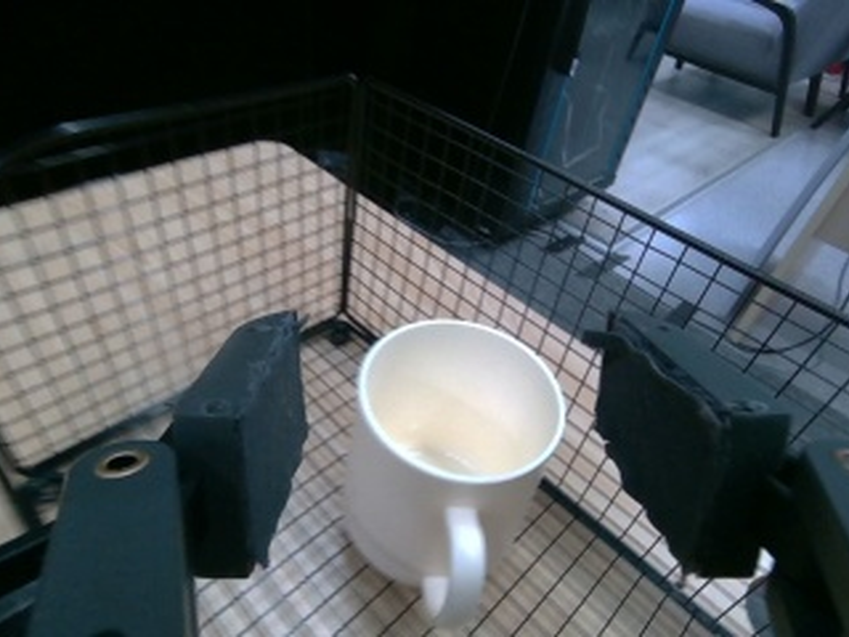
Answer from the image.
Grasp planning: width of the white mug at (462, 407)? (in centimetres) roughly 6.7 cm
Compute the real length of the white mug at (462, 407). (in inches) roughly 4.4 in
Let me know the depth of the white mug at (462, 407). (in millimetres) roughly 271 mm
